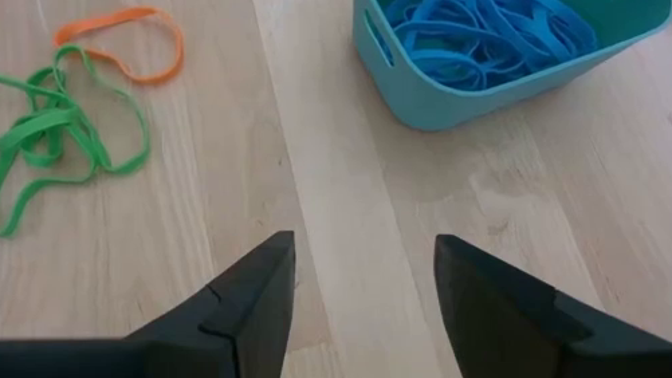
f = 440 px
Question: In your own frame, how far and which ways do you need to move to touch the teal basket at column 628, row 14? A rough figure will do. Reply in plain English.
Answer: Estimate: 15 centimetres to the right, 6 centimetres up and 16 centimetres forward.

